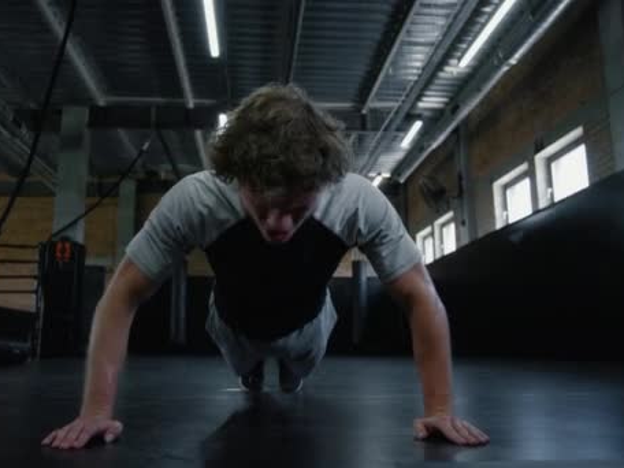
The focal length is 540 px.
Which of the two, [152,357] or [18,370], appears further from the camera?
[152,357]

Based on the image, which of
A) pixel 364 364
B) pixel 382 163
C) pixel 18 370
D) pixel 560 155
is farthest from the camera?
pixel 382 163

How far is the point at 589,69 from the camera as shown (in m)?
4.98

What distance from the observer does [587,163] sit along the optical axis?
16.5 feet

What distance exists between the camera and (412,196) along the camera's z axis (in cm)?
1027

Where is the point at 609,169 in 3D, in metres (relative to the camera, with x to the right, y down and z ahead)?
(2.51, -0.55, 4.67)

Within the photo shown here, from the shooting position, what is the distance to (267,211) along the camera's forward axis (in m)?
1.07

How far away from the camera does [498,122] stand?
677cm

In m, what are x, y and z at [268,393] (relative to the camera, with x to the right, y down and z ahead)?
(-0.17, 0.63, 2.14)

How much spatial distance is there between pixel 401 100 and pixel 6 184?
314 inches

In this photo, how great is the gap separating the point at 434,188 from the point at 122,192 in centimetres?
588

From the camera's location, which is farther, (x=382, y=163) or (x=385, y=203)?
(x=382, y=163)

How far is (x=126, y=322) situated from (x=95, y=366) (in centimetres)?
11

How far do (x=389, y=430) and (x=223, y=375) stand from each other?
208 cm

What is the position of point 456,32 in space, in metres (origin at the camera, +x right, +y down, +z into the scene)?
(1.37, -1.91, 5.18)

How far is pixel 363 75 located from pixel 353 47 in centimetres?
67

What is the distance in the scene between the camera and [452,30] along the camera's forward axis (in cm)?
519

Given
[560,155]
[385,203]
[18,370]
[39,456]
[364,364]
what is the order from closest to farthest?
[39,456]
[385,203]
[18,370]
[364,364]
[560,155]

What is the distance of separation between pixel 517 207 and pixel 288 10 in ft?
11.6

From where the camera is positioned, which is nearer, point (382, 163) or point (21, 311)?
point (21, 311)

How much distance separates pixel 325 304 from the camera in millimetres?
1858

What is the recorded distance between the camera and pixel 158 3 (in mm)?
4960

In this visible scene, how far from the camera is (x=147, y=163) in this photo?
32.8ft
